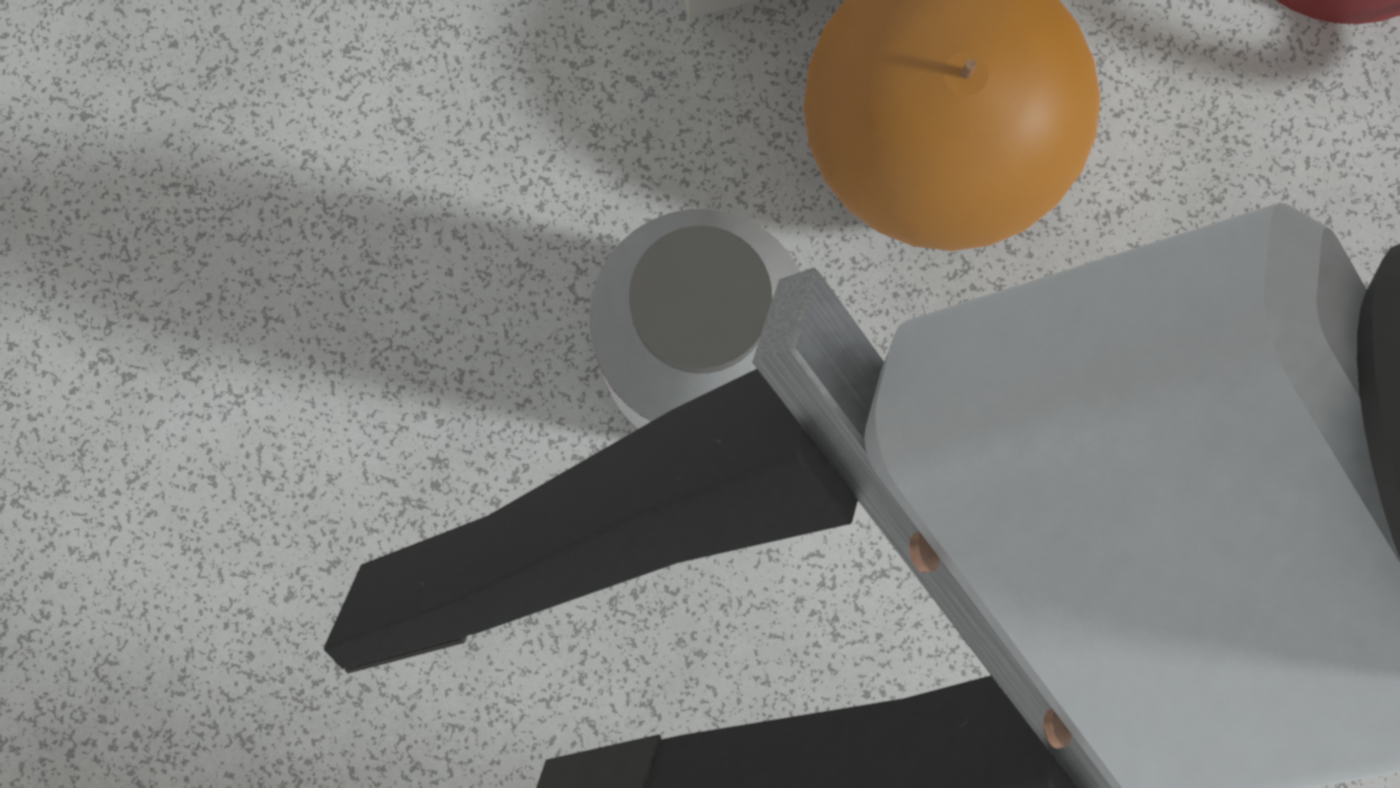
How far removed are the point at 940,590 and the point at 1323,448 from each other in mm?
56

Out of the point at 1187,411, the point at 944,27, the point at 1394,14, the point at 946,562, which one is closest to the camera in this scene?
the point at 1187,411

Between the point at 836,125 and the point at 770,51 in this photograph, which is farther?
the point at 770,51

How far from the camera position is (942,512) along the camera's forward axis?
27.6 centimetres

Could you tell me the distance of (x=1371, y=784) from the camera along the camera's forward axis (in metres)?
0.62

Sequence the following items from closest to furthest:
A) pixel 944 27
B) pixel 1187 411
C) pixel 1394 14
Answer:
pixel 1187 411, pixel 944 27, pixel 1394 14

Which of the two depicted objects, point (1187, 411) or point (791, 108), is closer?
point (1187, 411)

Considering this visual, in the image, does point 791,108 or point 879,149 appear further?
point 791,108

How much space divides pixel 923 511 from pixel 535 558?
0.183ft

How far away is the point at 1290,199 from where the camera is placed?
637mm

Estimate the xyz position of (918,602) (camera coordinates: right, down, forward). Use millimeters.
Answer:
(57, 54, 628)

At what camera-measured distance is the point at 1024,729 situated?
31.8 cm

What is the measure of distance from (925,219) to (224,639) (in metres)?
0.21

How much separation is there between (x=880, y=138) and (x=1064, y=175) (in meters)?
0.05

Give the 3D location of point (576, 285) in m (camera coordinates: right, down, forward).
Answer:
(-0.032, -0.029, 0.635)

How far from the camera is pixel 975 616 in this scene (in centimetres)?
29.6

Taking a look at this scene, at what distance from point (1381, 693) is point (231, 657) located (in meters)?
0.40

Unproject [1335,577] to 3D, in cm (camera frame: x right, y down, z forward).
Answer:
(7.1, 2.0, 26.8)

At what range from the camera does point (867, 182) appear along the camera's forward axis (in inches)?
23.03

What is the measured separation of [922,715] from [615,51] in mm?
341

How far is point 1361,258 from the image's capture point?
0.64 metres

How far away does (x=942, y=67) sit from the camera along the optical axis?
1.873ft

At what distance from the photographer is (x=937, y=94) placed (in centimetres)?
57.1
